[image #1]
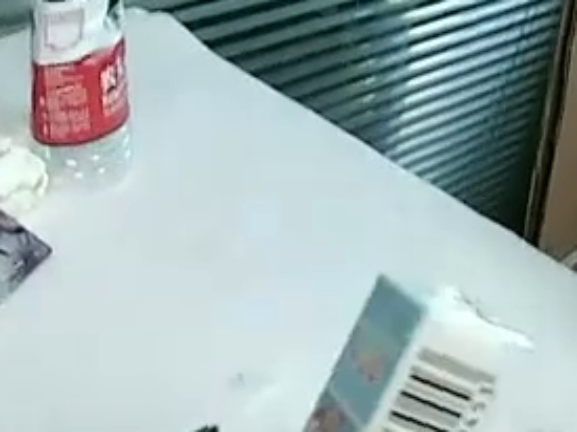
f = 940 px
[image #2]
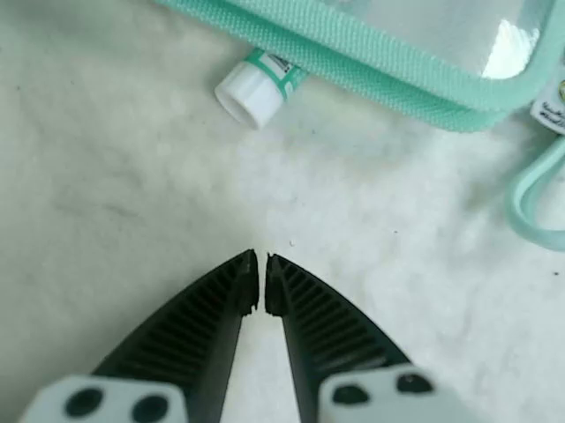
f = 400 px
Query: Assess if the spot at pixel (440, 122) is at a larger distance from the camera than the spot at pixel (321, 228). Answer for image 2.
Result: No.
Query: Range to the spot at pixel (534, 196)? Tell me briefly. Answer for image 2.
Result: Looks like 154 mm.
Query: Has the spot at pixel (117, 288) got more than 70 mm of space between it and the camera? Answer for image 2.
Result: Yes.
